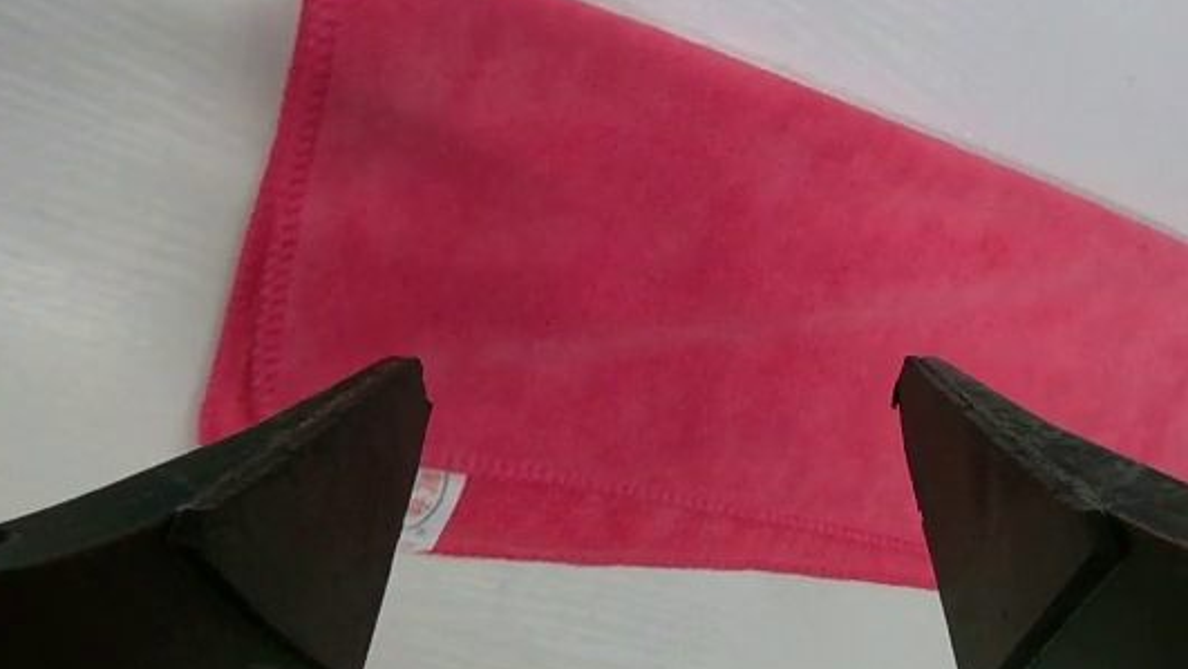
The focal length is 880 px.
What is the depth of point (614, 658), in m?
0.284
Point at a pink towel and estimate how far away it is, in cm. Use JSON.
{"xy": [661, 267], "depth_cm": 24.5}
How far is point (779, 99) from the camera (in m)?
0.244
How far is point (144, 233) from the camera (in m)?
0.202
